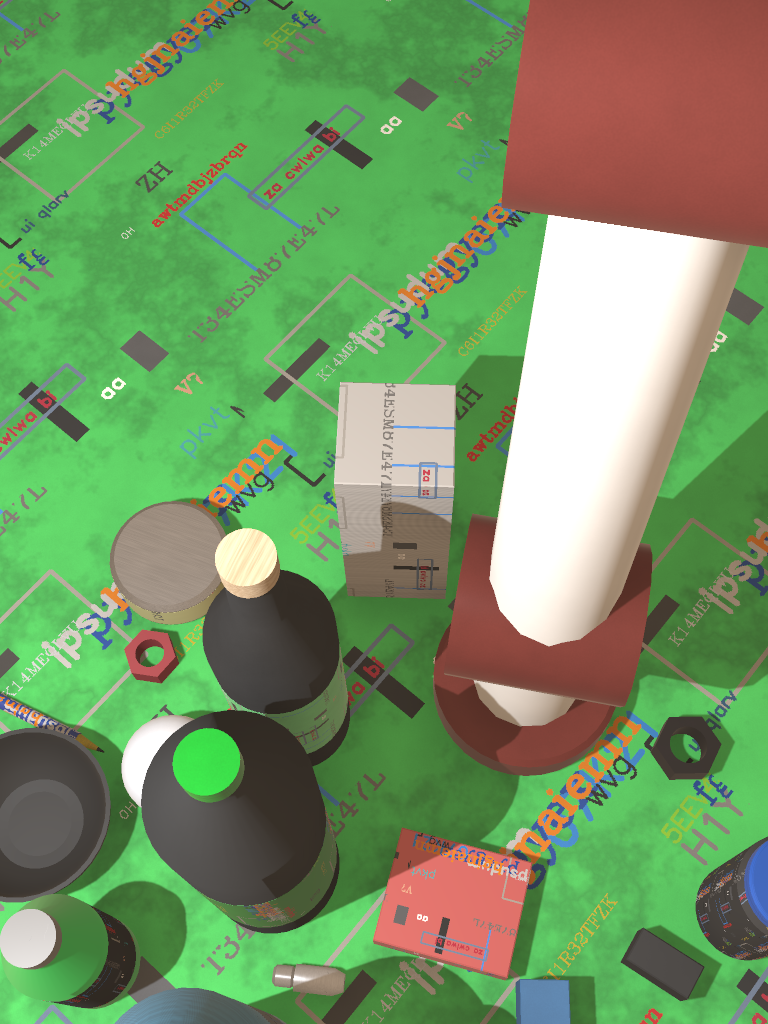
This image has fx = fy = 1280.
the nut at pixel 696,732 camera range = 87 centimetres
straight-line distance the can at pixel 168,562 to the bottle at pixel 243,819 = 34 centimetres
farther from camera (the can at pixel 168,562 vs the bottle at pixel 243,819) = The can
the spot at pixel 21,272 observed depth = 104 centimetres
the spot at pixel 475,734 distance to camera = 85 centimetres
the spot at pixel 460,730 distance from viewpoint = 85 centimetres
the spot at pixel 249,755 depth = 60 centimetres
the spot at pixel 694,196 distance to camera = 39 centimetres
